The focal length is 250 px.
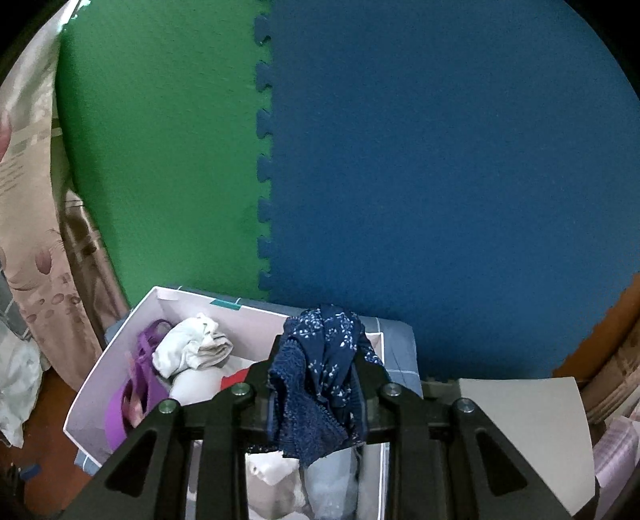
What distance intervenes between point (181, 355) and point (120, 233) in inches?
14.00

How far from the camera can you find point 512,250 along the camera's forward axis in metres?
0.29

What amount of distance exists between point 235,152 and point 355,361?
0.31m

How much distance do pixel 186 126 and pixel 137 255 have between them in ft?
0.97

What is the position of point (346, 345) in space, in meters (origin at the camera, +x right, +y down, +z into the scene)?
(0.012, 0.027, 0.094)

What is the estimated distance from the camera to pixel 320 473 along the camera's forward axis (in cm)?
17.3

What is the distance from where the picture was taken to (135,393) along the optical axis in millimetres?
166

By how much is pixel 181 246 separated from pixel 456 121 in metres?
0.46

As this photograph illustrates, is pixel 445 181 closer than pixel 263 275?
Yes

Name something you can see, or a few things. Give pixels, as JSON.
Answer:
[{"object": "white XINCCI box", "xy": [119, 384]}, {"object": "grey-white box", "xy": [520, 431]}]

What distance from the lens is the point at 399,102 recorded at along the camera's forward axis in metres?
0.21

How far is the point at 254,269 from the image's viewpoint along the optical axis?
0.40 m

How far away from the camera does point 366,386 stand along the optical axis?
0.259 feet

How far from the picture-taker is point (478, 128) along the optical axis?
204 mm

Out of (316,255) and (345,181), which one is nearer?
(345,181)

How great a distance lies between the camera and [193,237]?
376 millimetres

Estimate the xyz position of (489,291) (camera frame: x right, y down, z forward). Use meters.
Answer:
(0.300, 0.025, 0.349)
